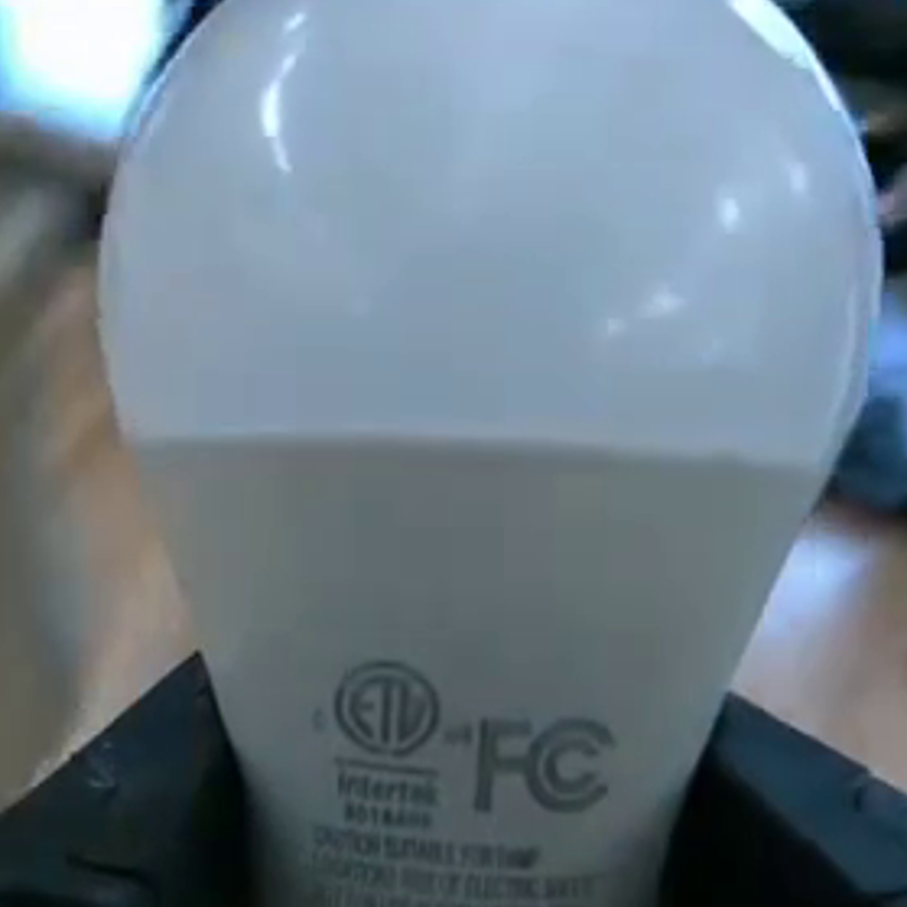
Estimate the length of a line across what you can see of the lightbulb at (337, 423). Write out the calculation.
True size: about 4.7 cm
Edges: (105, 336), (769, 584)
Apparent size = sqrt((769 - 105)^2 + (584 - 336)^2) = 709 px
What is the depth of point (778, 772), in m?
0.072
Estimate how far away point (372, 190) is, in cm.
6.1
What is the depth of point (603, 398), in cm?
6.0
